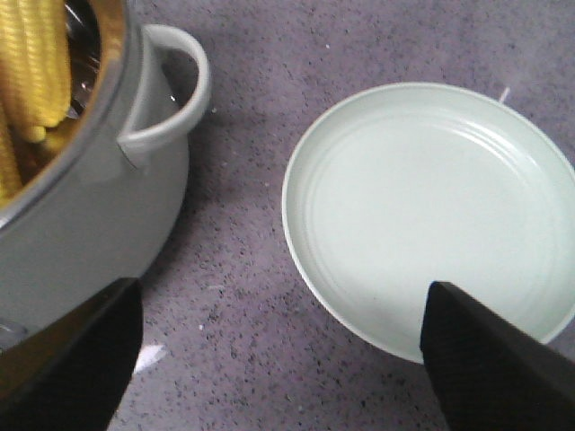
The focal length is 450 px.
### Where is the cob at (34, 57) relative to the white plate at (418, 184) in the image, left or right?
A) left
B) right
A) left

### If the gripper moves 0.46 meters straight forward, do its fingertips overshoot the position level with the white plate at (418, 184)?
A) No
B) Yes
B) Yes

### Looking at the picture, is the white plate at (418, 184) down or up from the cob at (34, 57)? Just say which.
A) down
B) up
A) down

